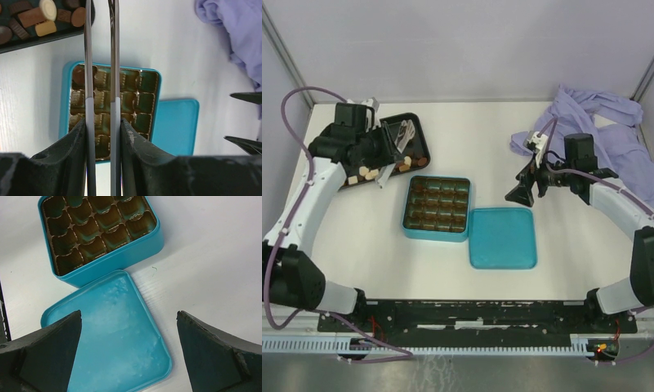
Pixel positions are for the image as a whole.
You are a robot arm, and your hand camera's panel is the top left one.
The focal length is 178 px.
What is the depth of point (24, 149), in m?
0.323
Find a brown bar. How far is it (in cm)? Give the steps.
Pixel: (32, 17)
Endpoints: (20, 21), (42, 13)
Size in pixels = √((42 − 20)² + (21 − 13)²) = 23 px
Physical size ≈ 3.5 cm
Depth = focal length × physical size ÷ size in pixels = 178 × 3.5 ÷ 23 = 27.1 cm
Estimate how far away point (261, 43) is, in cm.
45.5
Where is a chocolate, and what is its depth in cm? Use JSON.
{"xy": [1, 35], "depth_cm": 26.0}
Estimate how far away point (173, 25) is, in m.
0.403
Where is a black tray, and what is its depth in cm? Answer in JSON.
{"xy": [11, 43], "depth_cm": 26.8}
